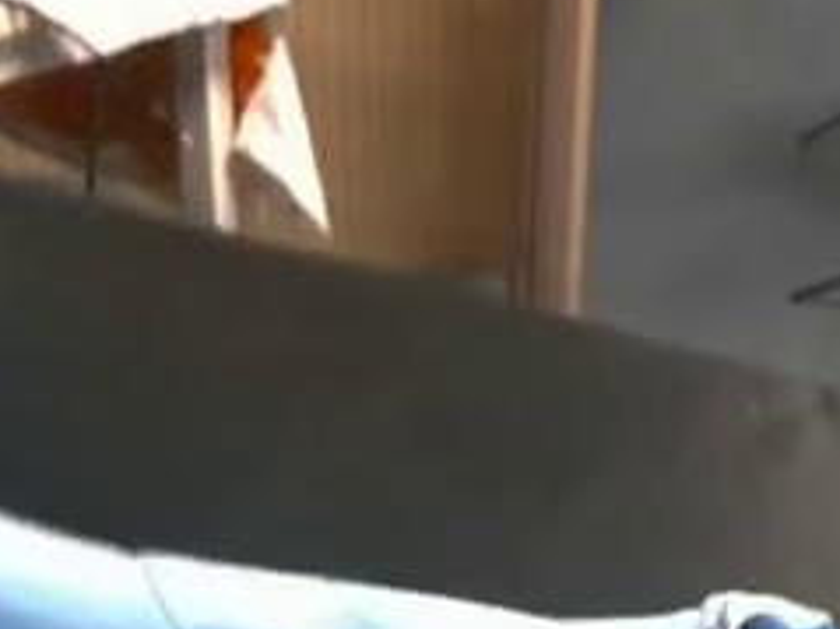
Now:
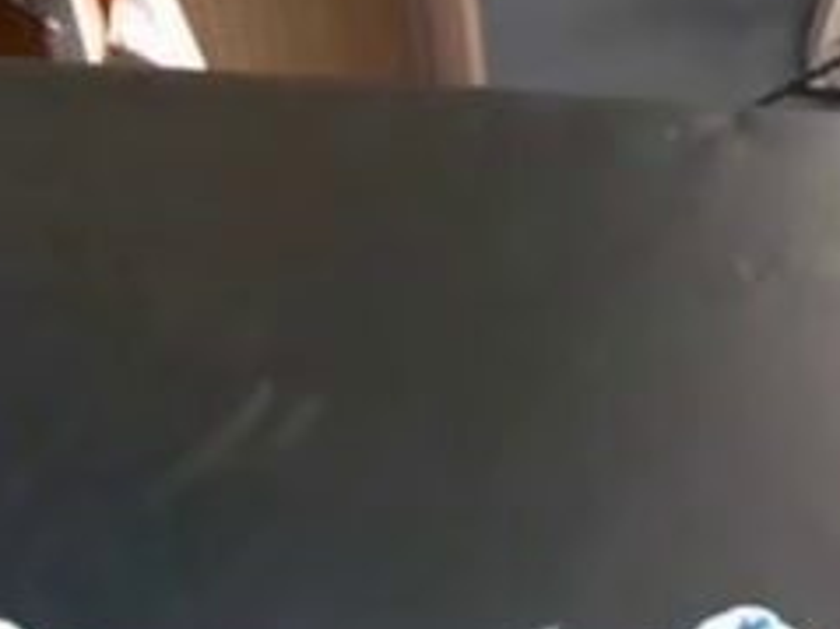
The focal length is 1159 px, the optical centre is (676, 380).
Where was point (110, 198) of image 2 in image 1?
[206, 388]
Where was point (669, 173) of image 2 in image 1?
[747, 454]
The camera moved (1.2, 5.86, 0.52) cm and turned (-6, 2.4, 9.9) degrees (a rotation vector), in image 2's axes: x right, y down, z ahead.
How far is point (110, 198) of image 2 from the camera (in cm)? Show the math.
Match in image 1: (206, 388)
Lens distortion: small
Corrected for the turn = (206, 388) rotated by (6, -2.4, -9.9) degrees = (146, 353)
Shift in y = 353 − 198 = 155 px
Pixels from centre = 353 − 380 = -27 px
Depth = (focal length × move down − pixels from centre × move ahead) / shift = (1159 × 5.86 − (-27) × 0.52) / 155 = (6791.74 − (-14.04)) / 155 = 6805.78 / 155 = 43.9 cm
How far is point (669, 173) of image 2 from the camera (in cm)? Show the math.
Match in image 1: (747, 454)
Lens distortion: small
Corrected for the turn = (747, 454) rotated by (6, -2.4, -9.9) degrees = (700, 324)
Shift in y = 324 − 173 = 151 px
Pixels from centre = 324 − 380 = -56 px
Depth = (focal length × move down − pixels from centre × move ahead) / shift = (1159 × 5.86 − (-56) × 0.52) / 151 = (6791.74 − (-29.12)) / 151 = 6820.86 / 151 = 45.2 cm
